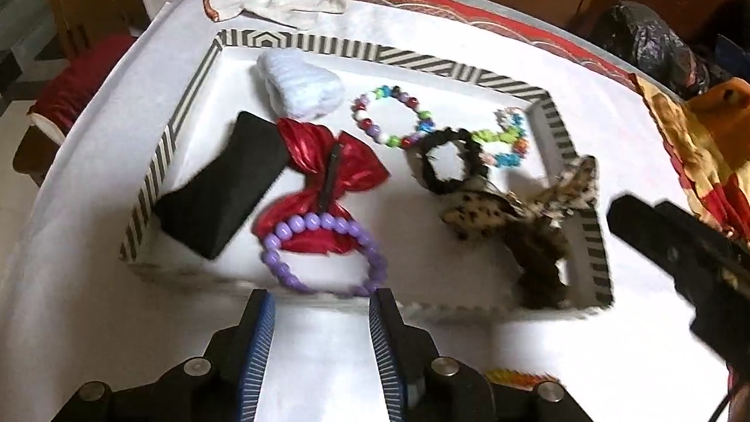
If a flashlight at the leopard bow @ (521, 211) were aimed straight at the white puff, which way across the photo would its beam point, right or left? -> left
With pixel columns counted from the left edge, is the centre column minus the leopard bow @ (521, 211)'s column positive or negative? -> negative
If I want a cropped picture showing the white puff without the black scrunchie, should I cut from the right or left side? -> right
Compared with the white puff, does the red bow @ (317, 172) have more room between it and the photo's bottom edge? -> no
